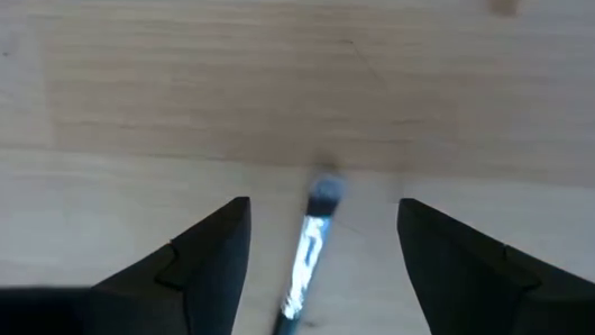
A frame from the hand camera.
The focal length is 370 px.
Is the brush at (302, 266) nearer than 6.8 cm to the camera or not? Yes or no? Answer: no
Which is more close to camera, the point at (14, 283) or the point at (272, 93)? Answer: point at (272, 93)
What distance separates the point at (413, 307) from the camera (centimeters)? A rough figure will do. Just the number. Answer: 14
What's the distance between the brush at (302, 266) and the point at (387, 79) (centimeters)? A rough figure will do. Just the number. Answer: 7
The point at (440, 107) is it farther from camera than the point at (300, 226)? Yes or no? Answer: no
